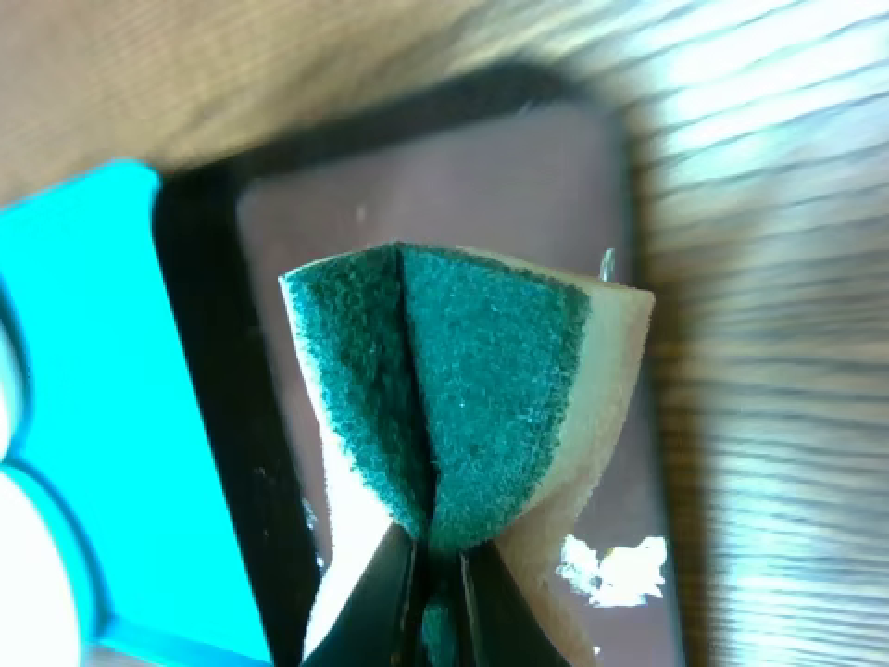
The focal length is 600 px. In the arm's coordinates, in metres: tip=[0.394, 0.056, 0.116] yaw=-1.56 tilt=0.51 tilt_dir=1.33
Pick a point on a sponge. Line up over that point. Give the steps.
Sponge: at (471, 349)
Where the gripper would land: (614, 340)
Gap right in the image ≈ 0.004 m
Gap up in the image ≈ 0.033 m
Image right, in the arm's axes = (cos(yaw), sin(yaw)) = (cos(-1.56), sin(-1.56)) = (0.011, -1.000)
Image up, in the arm's axes = (-sin(yaw), cos(yaw)) = (1.000, 0.011)
Move = gap right × image right + gap up × image up = 0.004 × (0.011, -1.000) + 0.033 × (1.000, 0.011) = (0.033, -0.004) m
Goal = tip + move = (0.394, 0.056) + (0.033, -0.004) = (0.427, 0.052) m
Distance to move = √(0.033² + (-0.004)²) = 0.033 m
Lined up to begin with (within 0.02 m)? 0.033 ≥ 0.02, so no
